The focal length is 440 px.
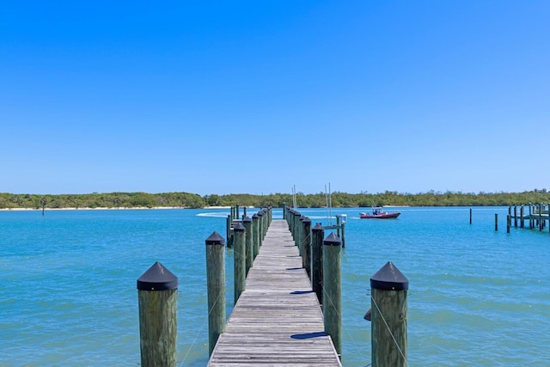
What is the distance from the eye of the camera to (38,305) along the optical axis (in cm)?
1453

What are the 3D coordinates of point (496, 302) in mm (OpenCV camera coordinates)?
(7310, 3918, 14406)

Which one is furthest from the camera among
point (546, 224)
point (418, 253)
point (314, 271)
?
point (546, 224)

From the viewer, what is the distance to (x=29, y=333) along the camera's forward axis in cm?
1159

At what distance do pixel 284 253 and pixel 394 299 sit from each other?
12.0 m

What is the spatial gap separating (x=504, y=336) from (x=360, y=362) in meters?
4.22

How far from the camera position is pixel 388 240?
36.1 m

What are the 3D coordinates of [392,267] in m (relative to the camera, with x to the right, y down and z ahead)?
(0.96, 0.69, 3.57)

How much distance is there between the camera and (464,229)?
49.1m

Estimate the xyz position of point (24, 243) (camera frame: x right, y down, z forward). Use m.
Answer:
(-20.64, 4.96, 35.94)

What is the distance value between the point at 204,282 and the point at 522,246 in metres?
25.3

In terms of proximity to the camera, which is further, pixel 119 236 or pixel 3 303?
pixel 119 236

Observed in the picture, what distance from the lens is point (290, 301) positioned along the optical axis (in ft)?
29.0

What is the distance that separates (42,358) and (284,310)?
19.0 ft

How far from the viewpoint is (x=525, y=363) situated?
369 inches

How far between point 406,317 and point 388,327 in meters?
0.17

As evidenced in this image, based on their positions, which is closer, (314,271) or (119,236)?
(314,271)

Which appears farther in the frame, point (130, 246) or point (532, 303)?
point (130, 246)

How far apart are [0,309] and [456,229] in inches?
1744

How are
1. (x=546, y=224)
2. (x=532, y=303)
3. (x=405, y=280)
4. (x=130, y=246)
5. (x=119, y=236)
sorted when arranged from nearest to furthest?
(x=405, y=280)
(x=532, y=303)
(x=130, y=246)
(x=119, y=236)
(x=546, y=224)

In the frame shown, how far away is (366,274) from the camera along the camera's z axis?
19.2 metres

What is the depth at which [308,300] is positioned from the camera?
8953mm

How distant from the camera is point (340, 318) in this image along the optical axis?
6941mm
